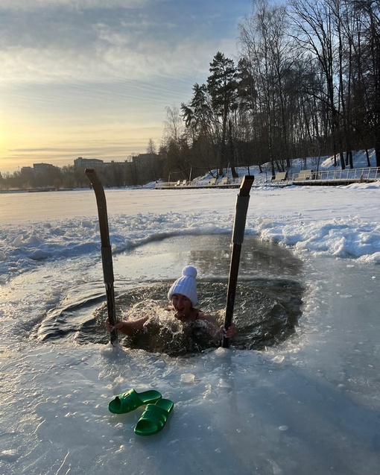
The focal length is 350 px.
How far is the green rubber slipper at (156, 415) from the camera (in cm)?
188.5
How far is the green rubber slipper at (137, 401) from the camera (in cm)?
204.7
